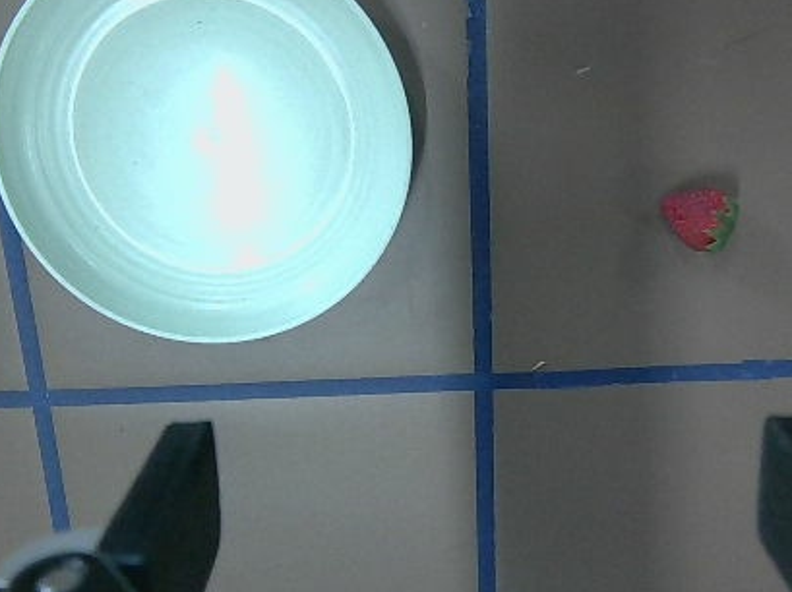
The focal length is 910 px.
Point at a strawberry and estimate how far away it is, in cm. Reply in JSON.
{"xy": [701, 215], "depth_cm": 43.2}
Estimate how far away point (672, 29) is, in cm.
43.2
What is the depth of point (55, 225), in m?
0.440
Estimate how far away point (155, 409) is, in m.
0.489
